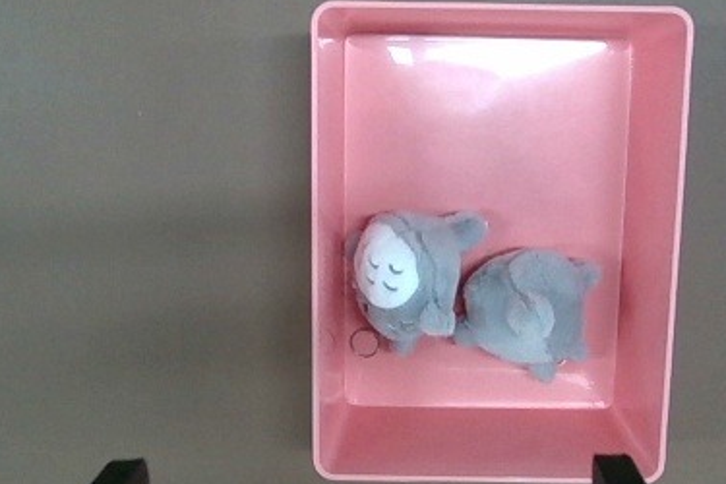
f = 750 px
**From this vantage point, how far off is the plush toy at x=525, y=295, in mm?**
approx. 519 millimetres

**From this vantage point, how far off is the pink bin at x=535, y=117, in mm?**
approx. 576 millimetres

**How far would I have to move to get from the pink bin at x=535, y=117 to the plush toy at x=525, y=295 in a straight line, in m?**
approx. 0.142 metres

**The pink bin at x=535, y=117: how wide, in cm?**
approx. 24.4 centimetres

